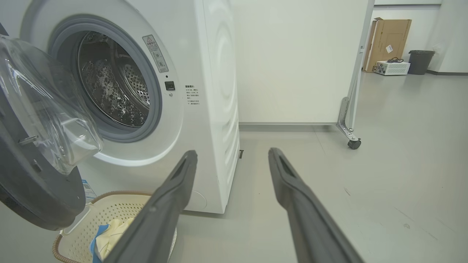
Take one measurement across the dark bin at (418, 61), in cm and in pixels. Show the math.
Real size ≈ 25.5 cm
Opposite edges: (408, 61), (429, 63)
Size in pixels = √((429 - 408)² + (63 - 61)²) = 21 px
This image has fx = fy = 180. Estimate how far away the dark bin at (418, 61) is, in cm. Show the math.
Distance from the camera = focal length · real size / size in pixels = 180 · 25.5 / 21 = 218.6 cm
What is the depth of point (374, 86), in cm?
192.4
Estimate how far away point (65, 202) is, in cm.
27.8
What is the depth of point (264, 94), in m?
1.051
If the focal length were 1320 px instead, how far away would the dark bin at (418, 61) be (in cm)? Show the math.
Distance from the camera = focal length · real size / size in pixels = 1320 · 25.5 / 21 = 1602.9 cm
